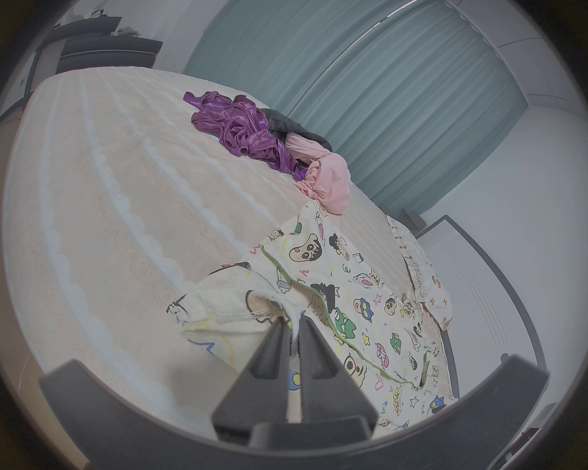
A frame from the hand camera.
The estimated depth of the spot at pixel (212,240) from the camera is 6.3 inches.
Seen from the camera, the spot at pixel (311,276) lies at a depth of 7.8 inches.
Measured point to point, the spot at pixel (254,207) and the spot at pixel (152,264) are 6.2 inches apart.
In the depth comparison of the spot at pixel (379,193) and the spot at pixel (152,264), the closer one is the spot at pixel (152,264).
